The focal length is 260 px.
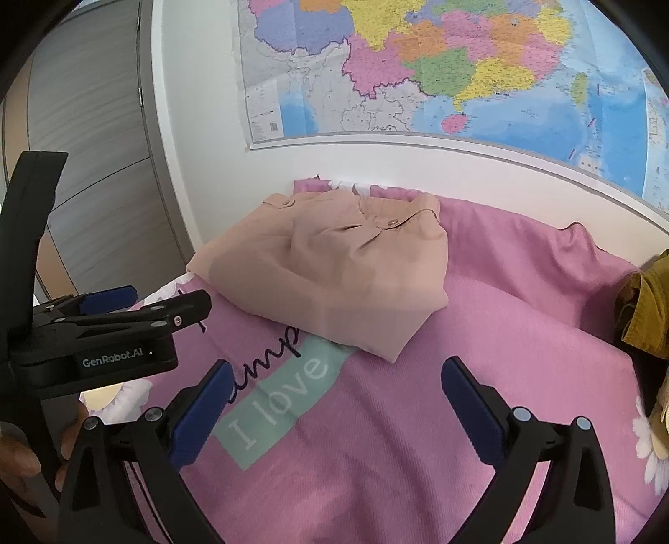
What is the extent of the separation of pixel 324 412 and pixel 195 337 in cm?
15.9

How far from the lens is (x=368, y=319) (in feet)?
0.69

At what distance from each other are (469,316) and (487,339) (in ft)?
0.10

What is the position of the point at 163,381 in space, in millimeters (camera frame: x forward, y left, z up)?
(190, 161, -87)

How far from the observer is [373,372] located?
192mm

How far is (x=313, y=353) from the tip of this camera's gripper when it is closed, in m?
0.09

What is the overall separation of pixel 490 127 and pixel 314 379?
0.34 meters

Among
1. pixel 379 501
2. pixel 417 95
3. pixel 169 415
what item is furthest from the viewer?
pixel 417 95

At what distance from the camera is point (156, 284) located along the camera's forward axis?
105.7 cm

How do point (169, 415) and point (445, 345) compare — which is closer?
point (169, 415)

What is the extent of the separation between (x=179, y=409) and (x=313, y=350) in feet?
0.51

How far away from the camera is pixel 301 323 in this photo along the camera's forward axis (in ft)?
0.73

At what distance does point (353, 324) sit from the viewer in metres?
0.21

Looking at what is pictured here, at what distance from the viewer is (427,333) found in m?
0.22

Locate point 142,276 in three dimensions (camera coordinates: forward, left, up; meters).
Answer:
(0.985, 0.928, 0.054)

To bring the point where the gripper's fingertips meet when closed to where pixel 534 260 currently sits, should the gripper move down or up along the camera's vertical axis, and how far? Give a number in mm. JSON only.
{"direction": "up", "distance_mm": 67}

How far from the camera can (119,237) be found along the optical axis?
83.7 centimetres

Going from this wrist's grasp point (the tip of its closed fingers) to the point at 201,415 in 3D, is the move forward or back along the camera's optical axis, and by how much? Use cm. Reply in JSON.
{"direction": "back", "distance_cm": 5.7}

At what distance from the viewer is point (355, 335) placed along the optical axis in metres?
0.20

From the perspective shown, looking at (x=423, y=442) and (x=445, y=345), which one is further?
(x=445, y=345)

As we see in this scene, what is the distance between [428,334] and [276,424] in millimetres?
147

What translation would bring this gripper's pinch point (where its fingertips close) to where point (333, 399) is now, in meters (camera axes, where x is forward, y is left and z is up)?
(0.050, 0.002, -0.047)

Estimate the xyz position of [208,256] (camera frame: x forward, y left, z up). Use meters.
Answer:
(0.308, 0.167, 0.041)

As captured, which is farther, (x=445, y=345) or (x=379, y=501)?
(x=445, y=345)

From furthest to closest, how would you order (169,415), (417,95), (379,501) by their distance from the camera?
(417,95), (379,501), (169,415)

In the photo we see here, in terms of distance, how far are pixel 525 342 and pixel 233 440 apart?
0.27 metres

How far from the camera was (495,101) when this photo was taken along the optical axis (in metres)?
0.20
